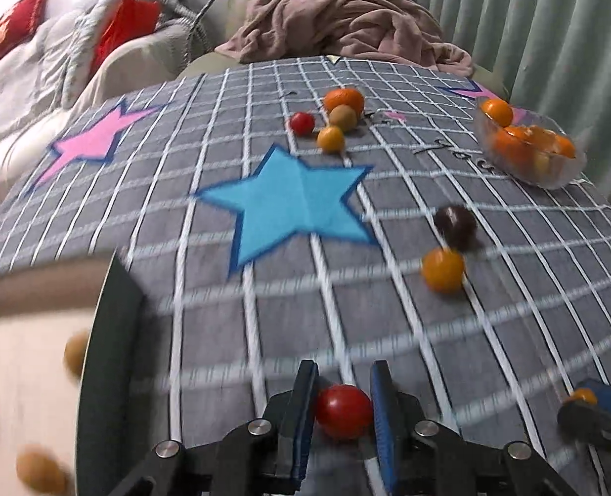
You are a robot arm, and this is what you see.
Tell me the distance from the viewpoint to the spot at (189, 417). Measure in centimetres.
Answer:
10.9 cm.
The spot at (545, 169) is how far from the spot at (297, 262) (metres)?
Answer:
0.231 m.
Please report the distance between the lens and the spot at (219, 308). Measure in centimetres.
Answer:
14.6 cm.
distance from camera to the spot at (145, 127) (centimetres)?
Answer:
31.2 cm.
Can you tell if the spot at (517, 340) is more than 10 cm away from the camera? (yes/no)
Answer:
Yes.
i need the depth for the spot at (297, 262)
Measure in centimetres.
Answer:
16.4 cm.
